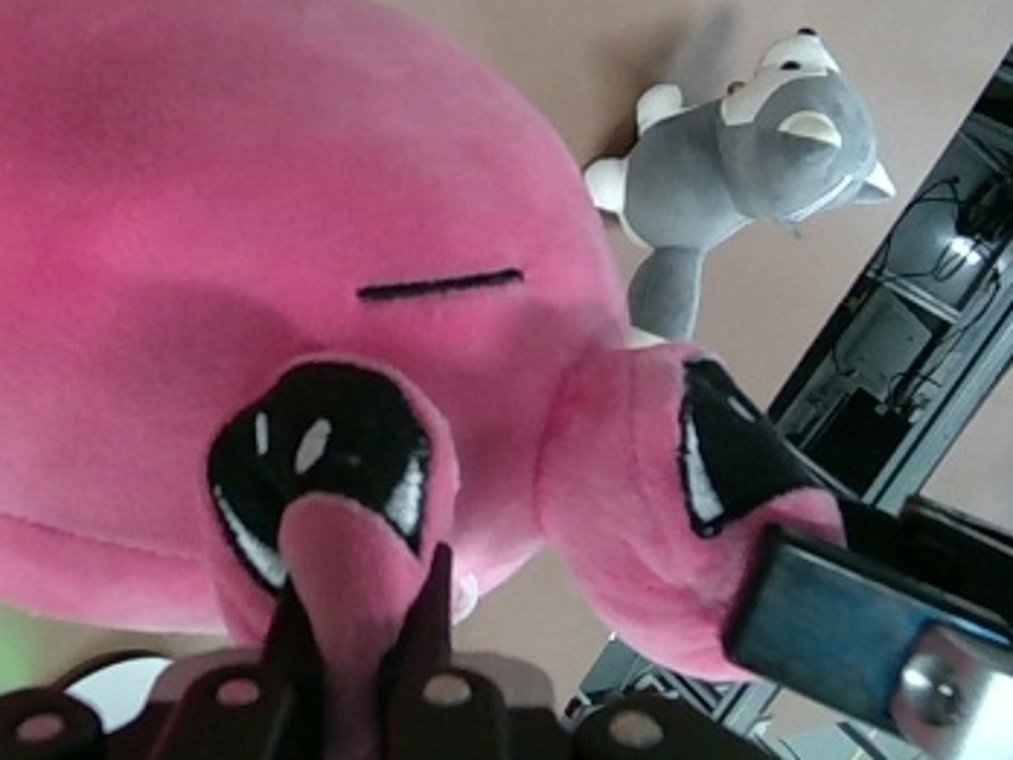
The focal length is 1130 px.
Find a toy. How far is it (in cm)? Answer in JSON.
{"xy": [141, 269], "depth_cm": 18.1}
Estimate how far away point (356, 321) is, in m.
0.184
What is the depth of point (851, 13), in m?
0.959
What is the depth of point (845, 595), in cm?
19.9
